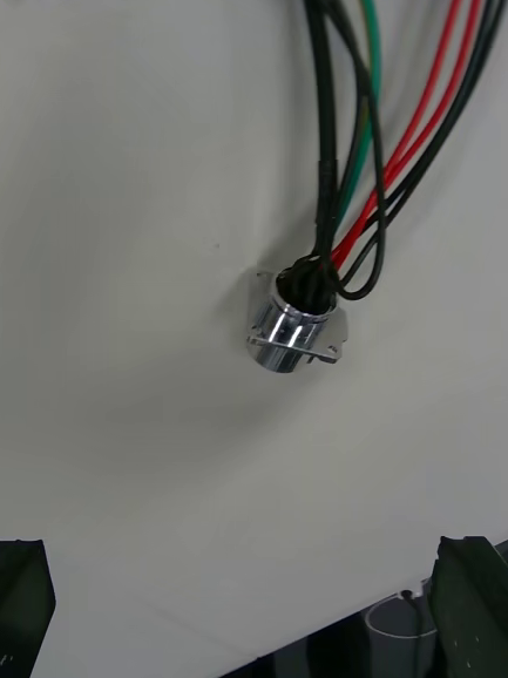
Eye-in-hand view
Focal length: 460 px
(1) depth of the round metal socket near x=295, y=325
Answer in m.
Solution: 0.151 m
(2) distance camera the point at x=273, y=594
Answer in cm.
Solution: 24.8 cm
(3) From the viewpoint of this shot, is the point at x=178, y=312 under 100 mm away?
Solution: No
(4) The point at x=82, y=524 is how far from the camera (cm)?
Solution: 23.6 cm
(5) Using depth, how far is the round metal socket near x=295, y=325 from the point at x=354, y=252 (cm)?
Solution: 3.4 cm
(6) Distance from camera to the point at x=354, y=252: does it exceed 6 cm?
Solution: Yes
